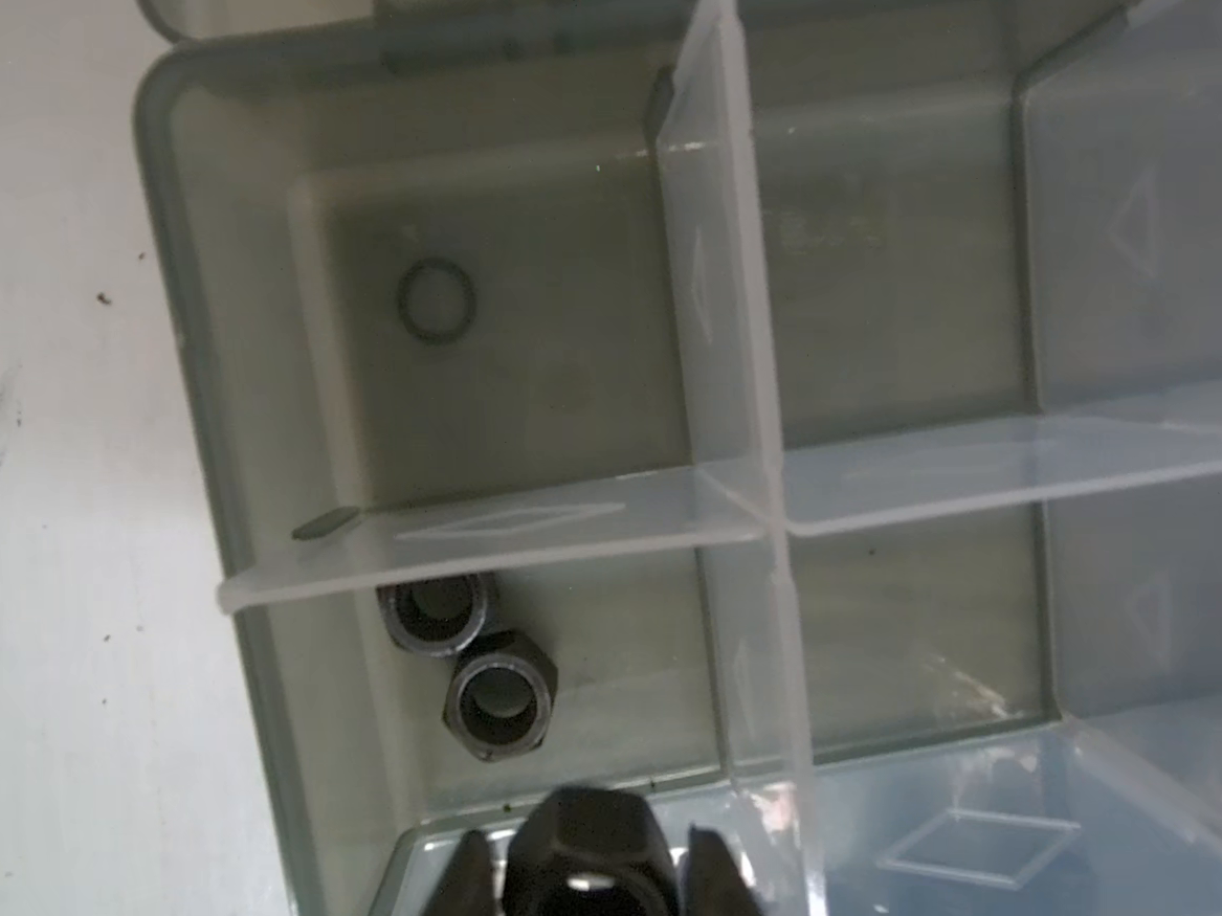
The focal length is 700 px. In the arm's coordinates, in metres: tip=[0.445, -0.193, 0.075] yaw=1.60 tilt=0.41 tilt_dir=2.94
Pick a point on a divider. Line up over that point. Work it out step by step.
Divider: pixel (1114, 880)
Where the gripper would land: (594, 870)
Error right in the image ≈ 0.085 m
Error up in the image ≈ -0.012 m
Image right, in the arm's axes = (cos(yaw), sin(yaw)) = (cos(1.60), sin(1.60)) = (-0.029, 1.000)
Image up, in the arm's axes = (-sin(yaw), cos(yaw)) = (-1.000, -0.029)
Move = error right × image right + error up × image up = 0.085 × (-0.029, 1.000) + (-0.012) × (-1.000, -0.029) = (0.010, 0.085) m
New position = tip + move = (0.445, -0.193) + (0.010, 0.085) = (0.455, -0.108) m
Length of the move = √(0.010² + 0.085²) = 0.086 m
Already lined up (within 0.02 m)? 0.086 ≥ 0.02, so no
